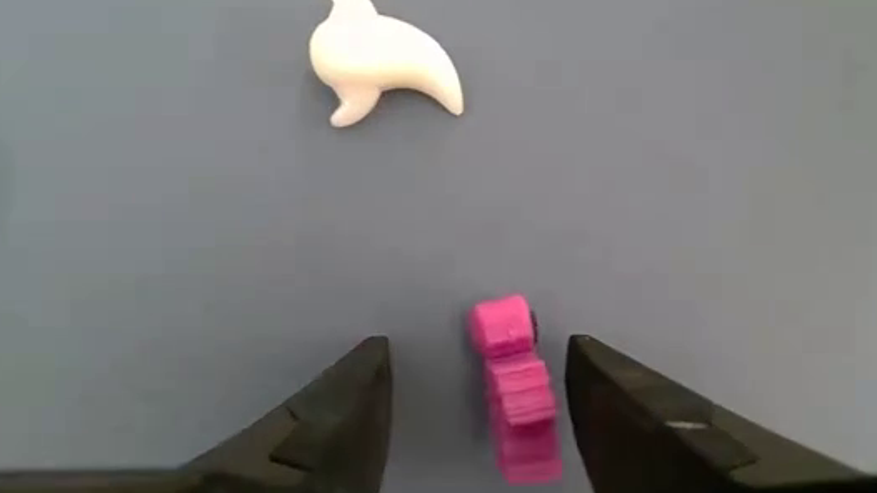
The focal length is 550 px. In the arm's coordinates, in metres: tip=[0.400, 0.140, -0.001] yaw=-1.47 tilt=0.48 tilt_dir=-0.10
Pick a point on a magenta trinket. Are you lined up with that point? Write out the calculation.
Magenta trinket: at (512, 388)
Where the gripper would land: (480, 372)
Offset right in the picture ≈ 0.004 m
Offset up in the picture ≈ -0.002 m
Picture right, in the arm's axes = (cos(yaw), sin(yaw)) = (cos(-1.47), sin(-1.47)) = (0.101, -0.995)
Picture up, in the arm's axes = (-sin(yaw), cos(yaw)) = (0.995, 0.101)
Move = offset right · picture right + offset up · picture up = 0.004 · (0.101, -0.995) + (-0.002) · (0.995, 0.101) = (-0.002, -0.004) m
New position = tip + move = (0.400, 0.140) + (-0.002, -0.004) = (0.398, 0.136) m
Distance to move = √((-0.002)² + (-0.004)²) = 0.004 m
Lined up (within 0.02 m)? 0.004 < 0.02, so yes
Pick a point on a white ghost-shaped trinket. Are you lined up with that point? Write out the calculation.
White ghost-shaped trinket: at (382, 70)
Where the gripper would land: (480, 372)
Offset right in the picture ≈ -0.020 m
Offset up in the picture ≈ 0.057 m
Picture right, in the arm's axes = (cos(yaw), sin(yaw)) = (cos(-1.47), sin(-1.47)) = (0.101, -0.995)
Picture up, in the arm's axes = (-sin(yaw), cos(yaw)) = (0.995, 0.101)
Move = offset right · picture right + offset up · picture up = -0.020 · (0.101, -0.995) + 0.057 · (0.995, 0.101) = (0.055, 0.026) m
New position = tip + move = (0.400, 0.140) + (0.055, 0.026) = (0.455, 0.166) m
Distance to move = √(0.055² + 0.026²) = 0.061 m
Lined up (within 0.02 m)? 0.061 ≥ 0.02, so no
